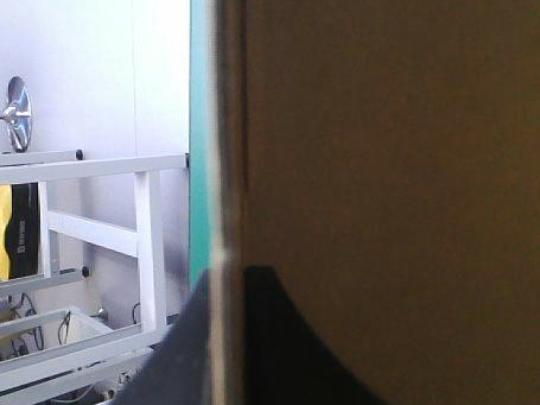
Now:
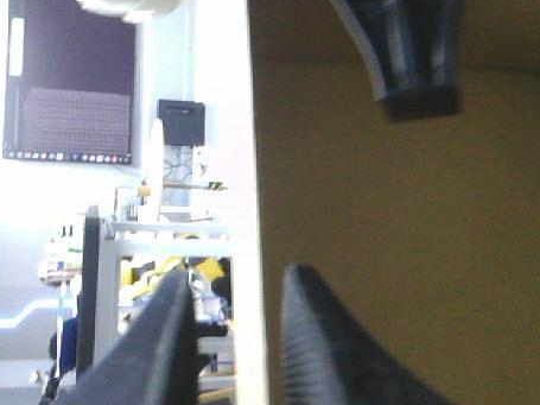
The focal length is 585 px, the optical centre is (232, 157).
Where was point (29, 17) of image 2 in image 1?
out of view
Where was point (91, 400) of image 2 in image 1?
on the gripper
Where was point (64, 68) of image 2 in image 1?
out of view
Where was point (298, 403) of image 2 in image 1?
on the gripper
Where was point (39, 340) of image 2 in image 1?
out of view
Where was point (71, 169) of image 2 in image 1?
out of view
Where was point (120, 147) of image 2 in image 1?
out of view
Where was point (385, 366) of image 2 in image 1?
on the gripper
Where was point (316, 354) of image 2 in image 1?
on the gripper
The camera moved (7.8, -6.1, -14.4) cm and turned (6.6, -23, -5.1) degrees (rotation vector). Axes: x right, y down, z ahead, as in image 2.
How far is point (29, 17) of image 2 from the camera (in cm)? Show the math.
Match in image 1: out of view, so can't triangulate
Depth ~ 433.0 cm
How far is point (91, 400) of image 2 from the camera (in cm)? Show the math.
Match in image 1: it moves with the camera, so can't triangulate
Depth ~ 7.3 cm
